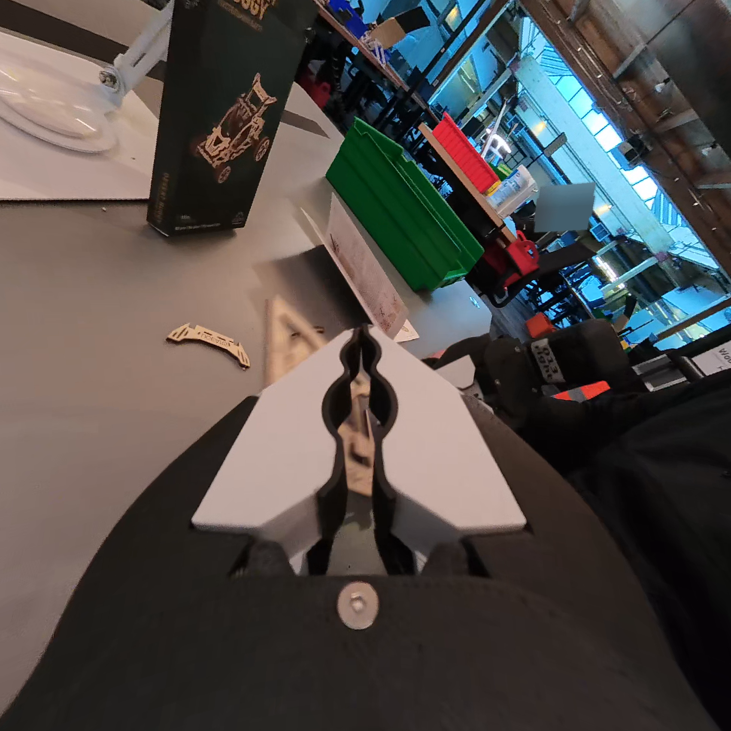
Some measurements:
Prompt: Along the viewing direction, how far away is pixel (33, 237)?
A) 20.3cm B) 2.4cm C) 4.8cm D) 9.9cm
Response: A)

Prompt: does pixel (285, 325) sit closer to the lens than pixel (316, 30) does
A) Yes B) No
Response: A)

Prompt: Which object has the greater depth, pixel (434, 238) or pixel (15, 50)?
A) pixel (15, 50) B) pixel (434, 238)
Response: B)

Prompt: Depth to pixel (134, 143), please.
A) 30.6cm B) 17.7cm
Response: A)

Prompt: what depth is pixel (205, 223) at
A) 18.0cm B) 47.7cm C) 29.3cm D) 11.1cm
Response: C)

